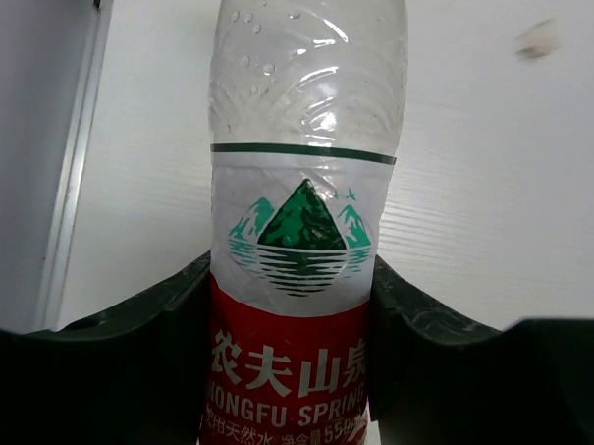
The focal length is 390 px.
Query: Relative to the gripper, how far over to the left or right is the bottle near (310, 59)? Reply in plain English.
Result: In the left-right direction, the bottle near (310, 59) is displaced from the claw by 0.006 meters to the right.
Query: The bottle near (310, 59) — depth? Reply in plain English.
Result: The camera is separated from the bottle near (310, 59) by 0.093 meters.
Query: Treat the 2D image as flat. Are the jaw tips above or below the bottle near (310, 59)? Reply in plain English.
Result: In the 2D image, the jaw tips are below the bottle near (310, 59).
